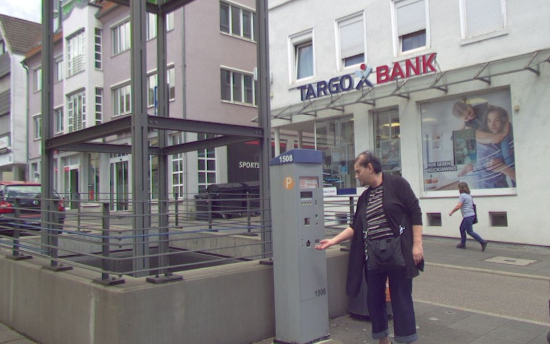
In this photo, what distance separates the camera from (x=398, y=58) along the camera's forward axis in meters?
13.4

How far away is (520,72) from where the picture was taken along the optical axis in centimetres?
1103

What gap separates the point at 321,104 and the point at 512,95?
5.93 m

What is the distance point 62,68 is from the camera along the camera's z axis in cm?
3010

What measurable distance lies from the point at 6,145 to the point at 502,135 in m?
34.5

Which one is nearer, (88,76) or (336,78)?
(336,78)

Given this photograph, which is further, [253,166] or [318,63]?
[253,166]

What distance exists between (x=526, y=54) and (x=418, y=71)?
252 centimetres

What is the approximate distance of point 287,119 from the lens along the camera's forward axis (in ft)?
54.0

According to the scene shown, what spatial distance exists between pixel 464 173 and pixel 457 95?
1949mm

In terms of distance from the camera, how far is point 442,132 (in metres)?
12.6

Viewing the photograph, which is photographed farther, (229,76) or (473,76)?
(229,76)

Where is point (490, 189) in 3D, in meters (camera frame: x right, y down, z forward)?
(5.23, 0.42, 11.67)

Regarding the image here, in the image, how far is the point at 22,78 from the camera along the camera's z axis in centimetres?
3638

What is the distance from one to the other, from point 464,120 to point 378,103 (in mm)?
2572

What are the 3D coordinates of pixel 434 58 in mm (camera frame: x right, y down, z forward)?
(4054, -2787, 12289)

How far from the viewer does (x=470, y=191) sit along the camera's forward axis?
1097 cm

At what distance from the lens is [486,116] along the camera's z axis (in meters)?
11.8

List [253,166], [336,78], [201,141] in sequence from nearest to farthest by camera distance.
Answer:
[201,141]
[336,78]
[253,166]

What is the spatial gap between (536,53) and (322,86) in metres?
5.86

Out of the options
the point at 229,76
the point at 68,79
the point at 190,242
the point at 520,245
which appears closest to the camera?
the point at 190,242

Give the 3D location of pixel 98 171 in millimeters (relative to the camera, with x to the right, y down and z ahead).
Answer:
(-9030, -36, 26419)

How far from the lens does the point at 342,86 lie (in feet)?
46.0
